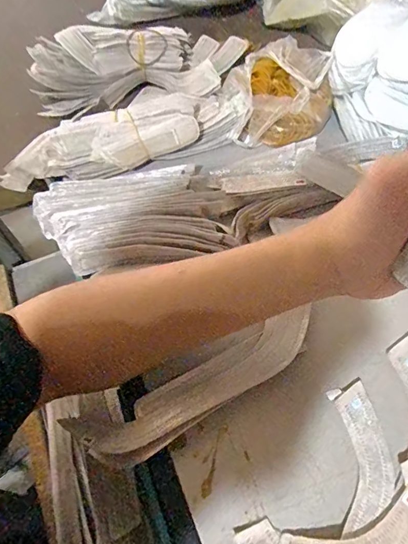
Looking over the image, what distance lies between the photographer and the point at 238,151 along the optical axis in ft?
1.388

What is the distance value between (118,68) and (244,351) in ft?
1.196

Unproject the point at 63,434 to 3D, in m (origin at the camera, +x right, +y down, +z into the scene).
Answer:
(-0.133, 0.155, 0.376)

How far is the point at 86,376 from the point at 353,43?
404 millimetres

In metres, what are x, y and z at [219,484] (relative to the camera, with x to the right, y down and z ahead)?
(0.012, 0.151, 0.280)

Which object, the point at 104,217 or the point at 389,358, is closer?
the point at 389,358

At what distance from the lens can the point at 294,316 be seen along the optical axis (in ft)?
1.055

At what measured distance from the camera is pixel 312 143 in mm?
419

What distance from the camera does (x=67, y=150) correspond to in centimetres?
40.5

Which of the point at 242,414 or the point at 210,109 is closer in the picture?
the point at 242,414

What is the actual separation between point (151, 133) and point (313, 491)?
13.38 inches

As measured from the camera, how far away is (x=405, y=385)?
0.983ft

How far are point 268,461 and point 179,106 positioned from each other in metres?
0.340

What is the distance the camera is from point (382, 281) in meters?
0.233

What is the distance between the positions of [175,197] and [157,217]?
0.090ft

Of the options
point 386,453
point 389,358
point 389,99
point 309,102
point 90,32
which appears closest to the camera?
point 386,453

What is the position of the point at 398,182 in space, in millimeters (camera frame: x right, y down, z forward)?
(91, -41, 179)

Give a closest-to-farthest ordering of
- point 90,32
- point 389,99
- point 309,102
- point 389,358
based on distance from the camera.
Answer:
point 389,358
point 389,99
point 309,102
point 90,32

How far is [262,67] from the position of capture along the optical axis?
42.9 cm

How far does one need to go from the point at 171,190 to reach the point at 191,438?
0.718ft

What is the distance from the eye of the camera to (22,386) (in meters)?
0.285

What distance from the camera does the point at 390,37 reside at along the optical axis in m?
0.354

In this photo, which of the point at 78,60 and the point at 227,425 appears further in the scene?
the point at 78,60
